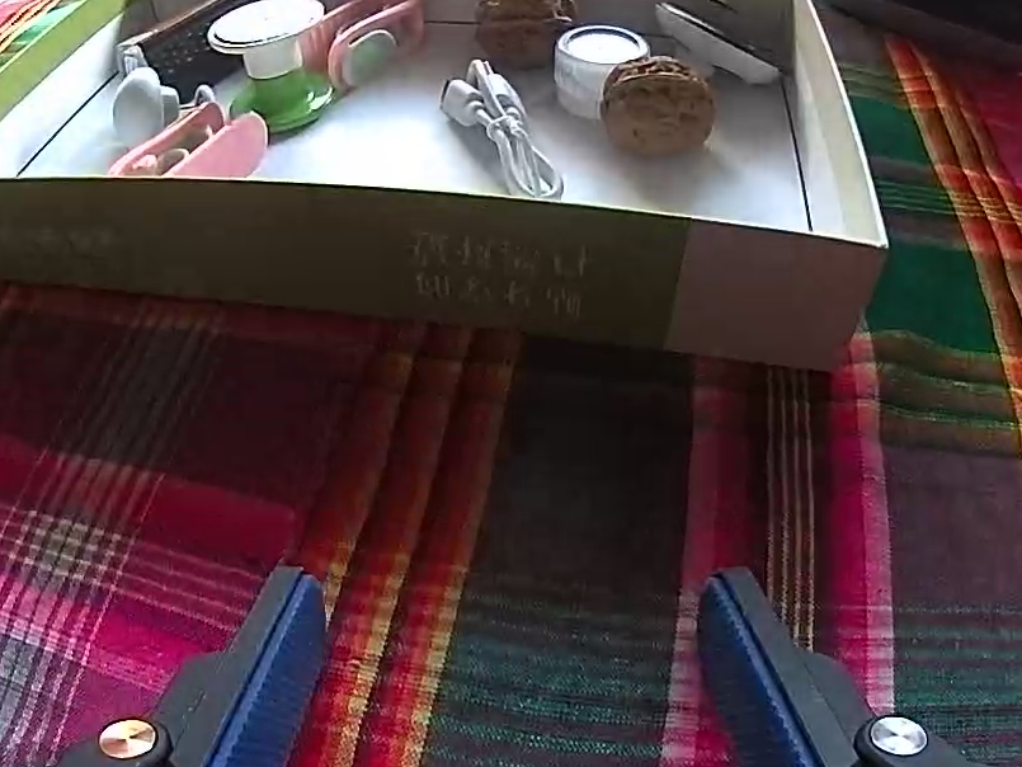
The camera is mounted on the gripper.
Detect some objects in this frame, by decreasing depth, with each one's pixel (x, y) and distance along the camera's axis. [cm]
- white cable: [483, 99], 19.8 cm
- pink plastic object: [203, 142], 19.6 cm
- brown walnut: [654, 106], 18.4 cm

